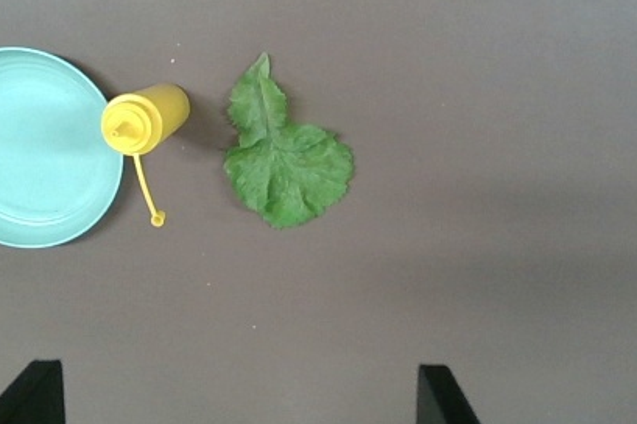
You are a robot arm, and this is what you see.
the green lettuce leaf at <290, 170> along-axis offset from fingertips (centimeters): 43.8
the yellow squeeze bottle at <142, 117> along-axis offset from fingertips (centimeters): 29.4
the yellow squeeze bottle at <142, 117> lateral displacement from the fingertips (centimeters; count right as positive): -9.3
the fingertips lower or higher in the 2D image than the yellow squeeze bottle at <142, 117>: lower
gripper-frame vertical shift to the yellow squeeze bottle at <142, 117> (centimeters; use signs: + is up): 5.7
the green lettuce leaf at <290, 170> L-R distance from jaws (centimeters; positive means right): 1.9
